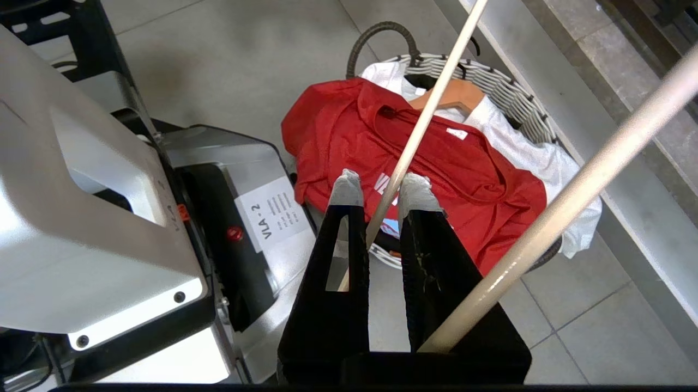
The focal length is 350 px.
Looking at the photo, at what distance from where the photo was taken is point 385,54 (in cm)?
93.9

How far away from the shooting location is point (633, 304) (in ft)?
2.644

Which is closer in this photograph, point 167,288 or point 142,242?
point 142,242

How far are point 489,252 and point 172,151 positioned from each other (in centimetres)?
53.1

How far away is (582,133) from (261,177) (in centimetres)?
69.5

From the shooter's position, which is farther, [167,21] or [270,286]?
[167,21]

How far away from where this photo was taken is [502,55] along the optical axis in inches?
34.26

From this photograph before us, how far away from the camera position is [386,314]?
78.2 centimetres

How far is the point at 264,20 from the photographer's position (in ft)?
3.124

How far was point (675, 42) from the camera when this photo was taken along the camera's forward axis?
0.613m

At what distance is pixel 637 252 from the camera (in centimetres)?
77.6

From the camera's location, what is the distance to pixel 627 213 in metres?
0.770

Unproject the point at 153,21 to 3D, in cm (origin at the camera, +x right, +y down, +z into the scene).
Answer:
(-53.5, -47.1, 94.2)

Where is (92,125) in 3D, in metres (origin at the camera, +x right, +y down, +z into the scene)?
(-0.206, -0.057, 0.277)

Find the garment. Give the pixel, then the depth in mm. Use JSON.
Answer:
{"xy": [435, 158], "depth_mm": 494}

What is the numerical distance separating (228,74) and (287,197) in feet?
1.635

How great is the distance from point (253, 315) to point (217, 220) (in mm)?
166
